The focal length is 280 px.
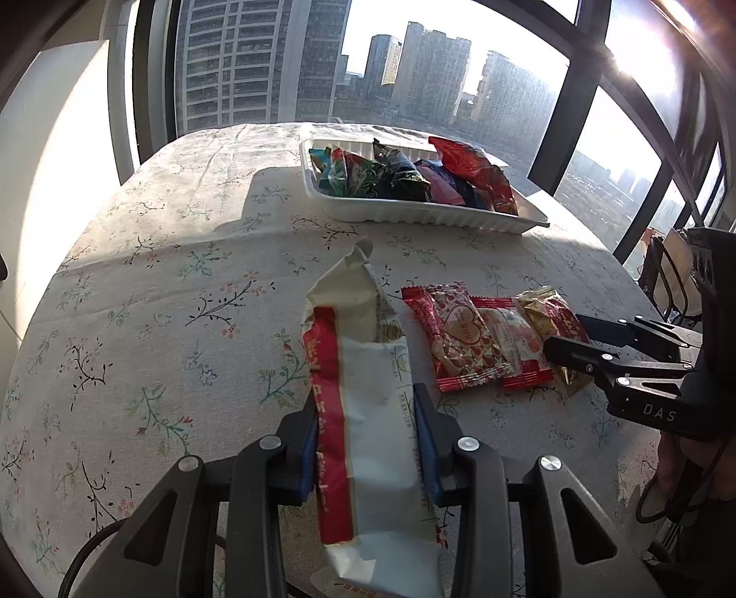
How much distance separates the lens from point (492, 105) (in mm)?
572

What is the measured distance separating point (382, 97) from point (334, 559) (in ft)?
2.513

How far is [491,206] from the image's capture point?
291 millimetres

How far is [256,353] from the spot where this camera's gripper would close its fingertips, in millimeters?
61

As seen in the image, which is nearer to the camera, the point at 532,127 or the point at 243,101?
the point at 243,101

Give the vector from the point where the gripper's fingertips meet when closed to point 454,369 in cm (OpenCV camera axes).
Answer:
(4.5, -0.8, 1.1)

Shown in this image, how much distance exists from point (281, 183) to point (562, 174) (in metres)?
0.884

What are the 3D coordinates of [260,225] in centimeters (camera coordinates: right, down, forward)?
(-9.1, -7.6, 21.4)

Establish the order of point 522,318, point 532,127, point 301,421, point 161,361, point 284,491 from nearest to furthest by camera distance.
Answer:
point 284,491 < point 301,421 < point 161,361 < point 522,318 < point 532,127

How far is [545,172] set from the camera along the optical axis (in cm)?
70.3

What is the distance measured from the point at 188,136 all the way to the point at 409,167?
0.501 metres

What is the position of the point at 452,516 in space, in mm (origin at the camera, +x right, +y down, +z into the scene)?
(37, 88, 99)

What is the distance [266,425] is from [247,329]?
5.7 cm

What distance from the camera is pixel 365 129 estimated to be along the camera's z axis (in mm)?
508

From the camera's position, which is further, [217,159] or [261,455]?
[217,159]

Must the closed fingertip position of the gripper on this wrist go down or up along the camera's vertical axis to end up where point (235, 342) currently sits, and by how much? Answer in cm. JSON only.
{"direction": "up", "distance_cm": 2.1}

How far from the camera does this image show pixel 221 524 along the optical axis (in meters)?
0.083

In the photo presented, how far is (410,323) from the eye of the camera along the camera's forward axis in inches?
6.65

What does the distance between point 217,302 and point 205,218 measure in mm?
113

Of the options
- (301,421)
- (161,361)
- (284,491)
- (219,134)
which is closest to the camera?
(284,491)

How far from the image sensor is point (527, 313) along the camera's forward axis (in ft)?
0.578

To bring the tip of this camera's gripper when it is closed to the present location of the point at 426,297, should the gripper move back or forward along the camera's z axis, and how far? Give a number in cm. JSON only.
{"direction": "forward", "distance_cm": 3.7}

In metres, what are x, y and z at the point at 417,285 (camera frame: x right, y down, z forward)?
(0.033, -0.022, 0.194)

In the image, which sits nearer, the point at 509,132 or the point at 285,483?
the point at 285,483

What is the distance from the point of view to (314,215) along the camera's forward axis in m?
0.237

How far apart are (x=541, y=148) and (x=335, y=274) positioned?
3.144 feet

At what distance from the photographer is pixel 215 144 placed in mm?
371
